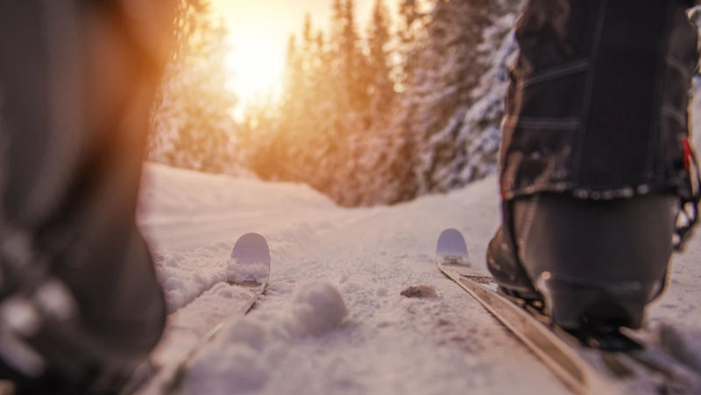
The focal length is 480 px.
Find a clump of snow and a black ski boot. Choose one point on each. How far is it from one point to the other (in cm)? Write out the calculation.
Clump of snow: at (316, 310), depth: about 40.0 cm
Black ski boot: at (585, 256), depth: about 35.4 cm
Difference in the image plane: about 20.9 cm
Depth difference = 40.0 - 35.4 = 4.6 cm
Straight-line distance = sqrt(difference in the image plane^2 + depth difference^2) = sqrt(20.9^2 + 4.6^2) = 21.4 cm
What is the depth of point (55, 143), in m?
0.257
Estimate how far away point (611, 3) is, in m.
0.345
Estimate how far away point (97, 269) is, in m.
0.272
